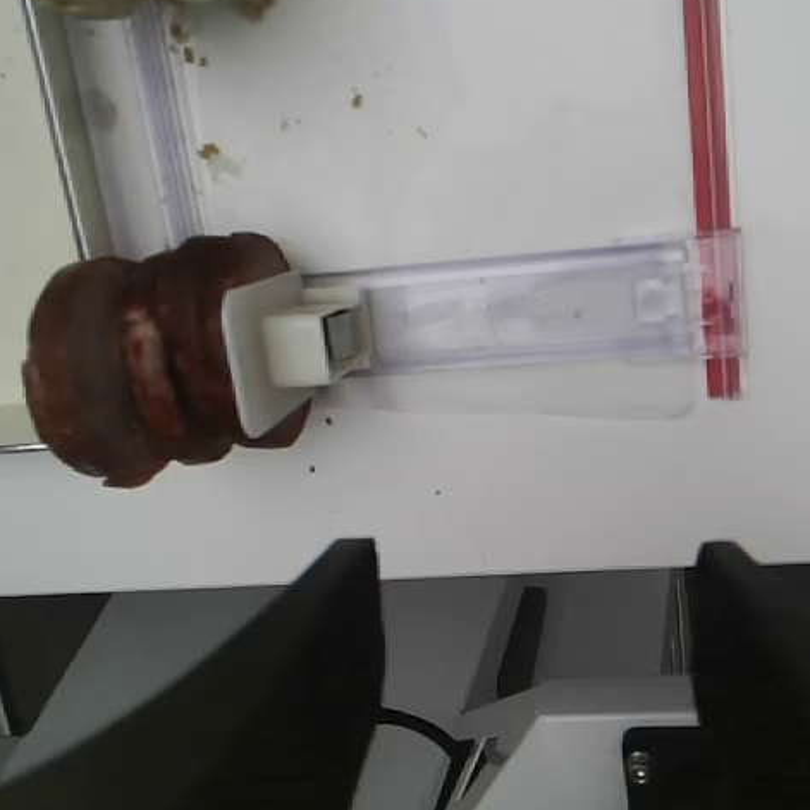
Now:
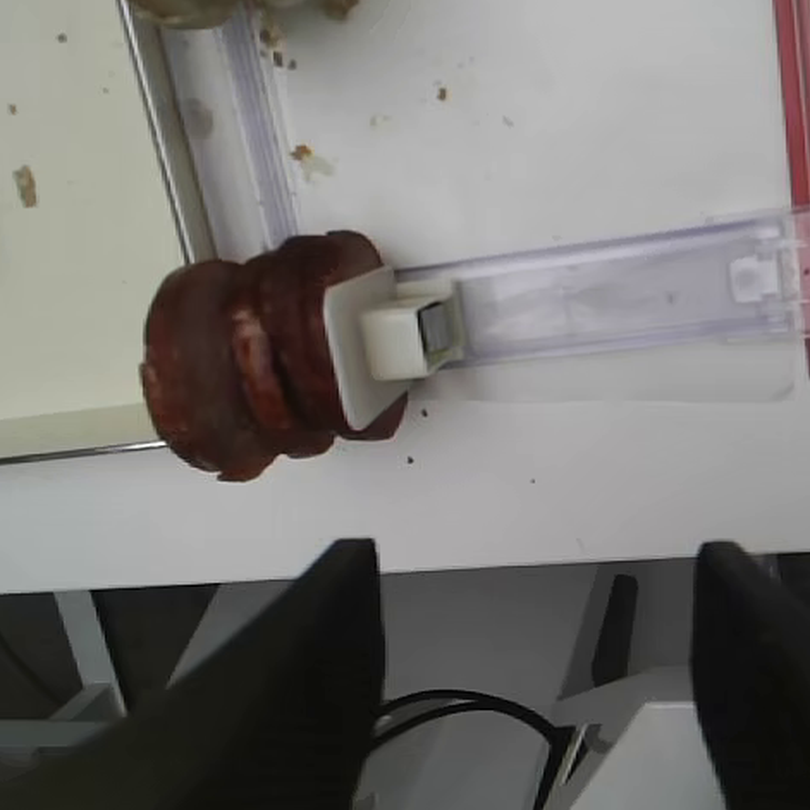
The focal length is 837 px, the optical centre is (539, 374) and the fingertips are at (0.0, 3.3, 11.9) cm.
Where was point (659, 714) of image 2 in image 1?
[553, 727]
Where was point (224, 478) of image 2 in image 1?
[110, 485]
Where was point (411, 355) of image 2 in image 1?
[315, 362]
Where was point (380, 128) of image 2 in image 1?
[292, 131]
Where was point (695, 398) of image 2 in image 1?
[599, 414]
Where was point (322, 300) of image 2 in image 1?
[221, 302]
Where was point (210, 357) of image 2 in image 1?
[99, 357]
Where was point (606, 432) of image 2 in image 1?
[512, 445]
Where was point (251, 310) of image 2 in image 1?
[146, 310]
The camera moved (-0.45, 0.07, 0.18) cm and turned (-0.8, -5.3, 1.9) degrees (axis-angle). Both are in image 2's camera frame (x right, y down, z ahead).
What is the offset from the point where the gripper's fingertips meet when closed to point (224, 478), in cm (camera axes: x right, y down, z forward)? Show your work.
Match in image 1: (110, 485)
Lens distortion: small, but the shift is too small to rely on once the turn is undone
Depth by eye: about 23.1 cm
Right of the camera = (x - centre x) * depth / focal length = (224 - 539) * 23.1 / 837 = -8.7 cm
Down from the camera = (y - centre y) * depth / focal length = (478 - 374) * 23.1 / 837 = 2.9 cm
Offset = (right, down, depth) - fingertips = (-8.7, 2.9, 23.1) - (0.0, 3.3, 11.9) = (-8.7, -0.4, 11.2) cm
Between the fingers? no
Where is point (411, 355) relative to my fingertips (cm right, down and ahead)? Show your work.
Match in image 1: (315, 362)
Lens distortion: small
With the camera's turn undone = (315, 362) rotated by (0.8, 5.3, -1.9) degrees = (396, 357)
Disparity in x = 396 - 411 = -15 px
Pixels from centre = 396 - 539 = -143 px
Depth = (focal length * move right - pixels from centre * move ahead) / disparity = (837 * (-0.45) - (-143) * 0.18) / (-15) = (-376.65 - (-25.74)) / (-15) = -350.91 / (-15) = 23.4 cm
Right of the camera = (x - centre x) * depth / focal length = (411 - 539) * 23.4 / 837 = -3.6 cm
Down from the camera = (y - centre y) * depth / focal length = (355 - 374) * 23.4 / 837 = -0.5 cm
Offset = (right, down, depth) - fingertips = (-3.6, -0.5, 23.4) - (0.0, 3.3, 11.9) = (-3.6, -3.8, 11.5) cm
Between the fingers? no
